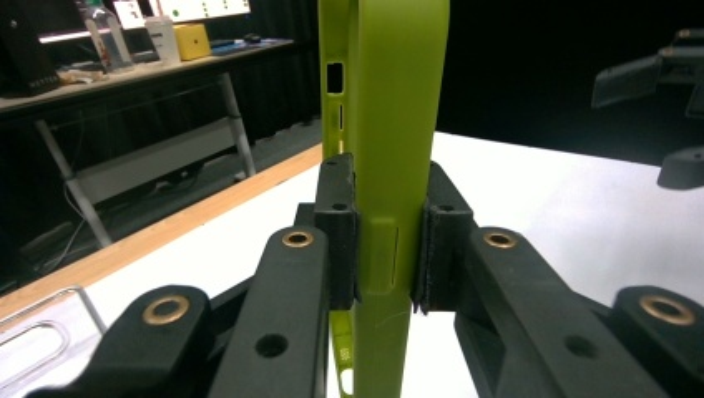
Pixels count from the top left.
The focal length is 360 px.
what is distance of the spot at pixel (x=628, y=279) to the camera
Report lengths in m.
Close to 0.302 m.
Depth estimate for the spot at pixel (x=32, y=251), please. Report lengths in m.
I'd say 1.602 m.
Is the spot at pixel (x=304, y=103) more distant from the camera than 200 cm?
Yes.
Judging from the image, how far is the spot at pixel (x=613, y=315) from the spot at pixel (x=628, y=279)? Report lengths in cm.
Around 30.7 cm.
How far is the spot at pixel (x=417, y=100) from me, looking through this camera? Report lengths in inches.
2.9 in from the camera.
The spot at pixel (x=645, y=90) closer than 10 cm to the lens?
No.
